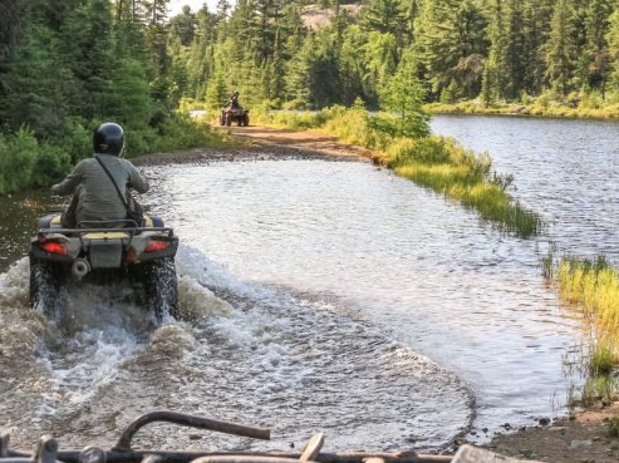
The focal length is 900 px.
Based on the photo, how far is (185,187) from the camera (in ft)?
93.0

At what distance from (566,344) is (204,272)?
220 inches

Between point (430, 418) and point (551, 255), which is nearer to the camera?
point (430, 418)

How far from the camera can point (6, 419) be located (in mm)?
8185

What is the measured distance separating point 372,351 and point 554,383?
6.87 feet

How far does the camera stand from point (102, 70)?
3658 centimetres

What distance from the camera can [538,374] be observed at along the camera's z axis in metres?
10.1

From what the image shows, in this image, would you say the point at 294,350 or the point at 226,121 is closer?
the point at 294,350

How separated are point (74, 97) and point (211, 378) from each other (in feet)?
88.9

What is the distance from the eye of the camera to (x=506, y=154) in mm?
45573

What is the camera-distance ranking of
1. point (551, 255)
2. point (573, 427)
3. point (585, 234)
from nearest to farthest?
1. point (573, 427)
2. point (551, 255)
3. point (585, 234)

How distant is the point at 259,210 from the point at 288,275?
8396mm

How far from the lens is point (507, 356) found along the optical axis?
35.3 feet

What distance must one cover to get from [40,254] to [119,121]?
28852 millimetres

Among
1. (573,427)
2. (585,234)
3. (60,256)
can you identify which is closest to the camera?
(573,427)

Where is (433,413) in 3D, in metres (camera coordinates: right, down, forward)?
(1.20, 1.73, 8.79)

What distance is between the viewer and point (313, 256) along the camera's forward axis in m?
17.0

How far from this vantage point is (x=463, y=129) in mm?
71086

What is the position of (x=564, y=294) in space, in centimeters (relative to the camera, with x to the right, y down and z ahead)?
(398, 97, 1407)

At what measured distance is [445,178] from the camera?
2948cm

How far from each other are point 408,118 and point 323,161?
20.3 ft

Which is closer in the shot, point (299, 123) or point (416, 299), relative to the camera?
point (416, 299)

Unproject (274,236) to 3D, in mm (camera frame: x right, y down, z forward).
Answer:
(-733, 89, 19181)
